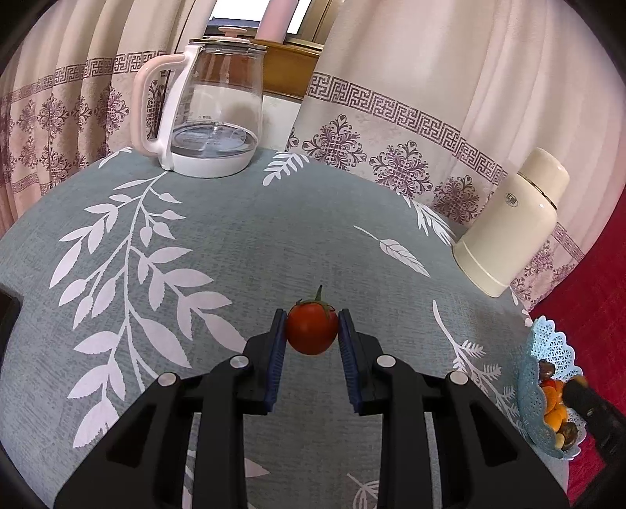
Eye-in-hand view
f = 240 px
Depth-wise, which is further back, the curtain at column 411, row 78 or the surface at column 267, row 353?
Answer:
The curtain at column 411, row 78, I'd say.
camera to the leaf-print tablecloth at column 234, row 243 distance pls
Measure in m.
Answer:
About 0.213 metres.
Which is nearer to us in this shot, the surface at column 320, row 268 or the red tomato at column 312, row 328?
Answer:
That's the red tomato at column 312, row 328.
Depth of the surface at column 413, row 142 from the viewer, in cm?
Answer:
Somewhere near 42.8 centimetres.
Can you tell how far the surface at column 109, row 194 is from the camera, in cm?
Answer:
It's about 19.4 centimetres away.
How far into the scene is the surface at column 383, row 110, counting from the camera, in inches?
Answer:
Looks like 15.9 inches.
